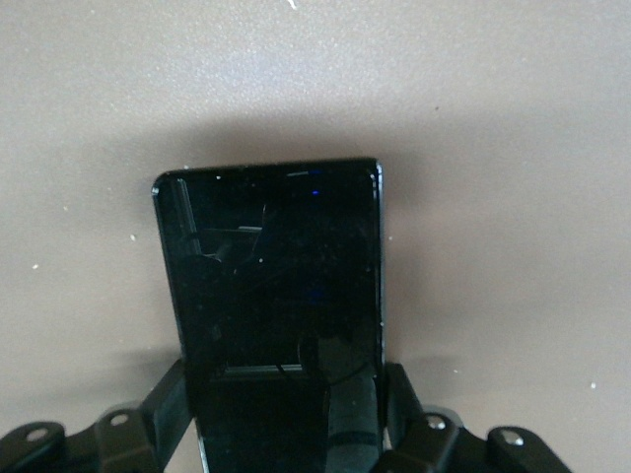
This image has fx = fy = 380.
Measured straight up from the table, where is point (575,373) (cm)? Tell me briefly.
It's 0.0 cm up.
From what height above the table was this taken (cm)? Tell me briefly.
It's 12.6 cm up.
